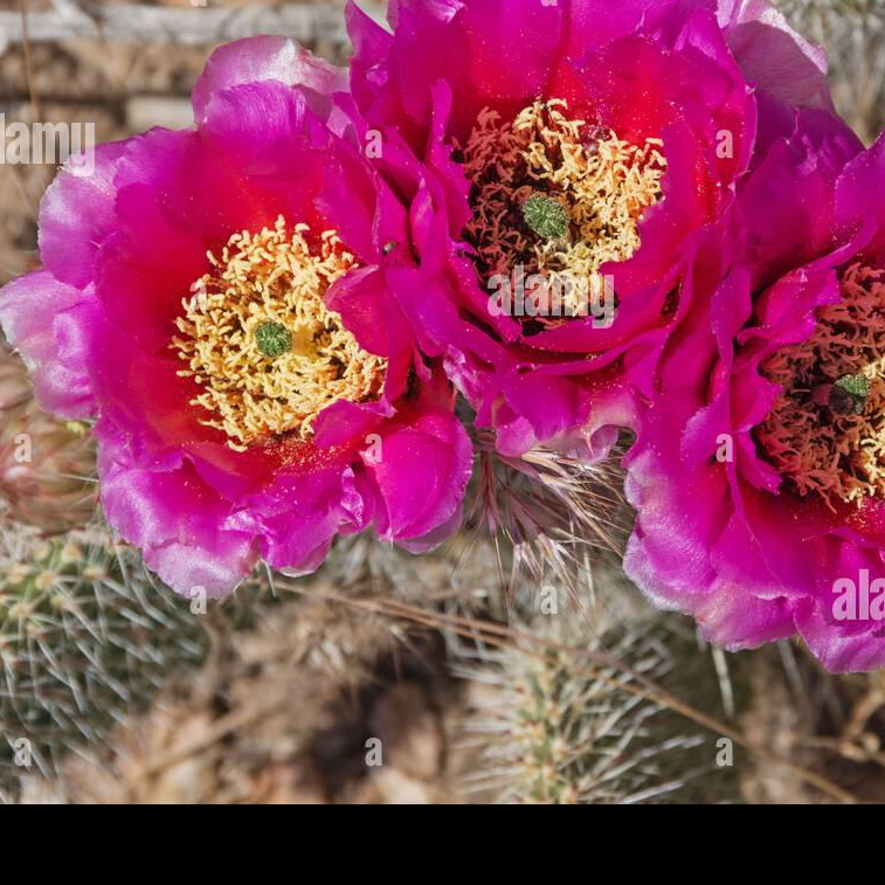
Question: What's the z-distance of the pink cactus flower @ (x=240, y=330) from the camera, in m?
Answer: 0.262 m

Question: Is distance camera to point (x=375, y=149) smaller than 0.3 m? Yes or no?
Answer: yes

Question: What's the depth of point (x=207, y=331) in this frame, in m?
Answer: 0.259 m

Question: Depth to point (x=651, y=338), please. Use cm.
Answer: 24.3 cm

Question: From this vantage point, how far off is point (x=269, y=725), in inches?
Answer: 14.9 in

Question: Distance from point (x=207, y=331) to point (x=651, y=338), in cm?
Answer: 5.9 cm

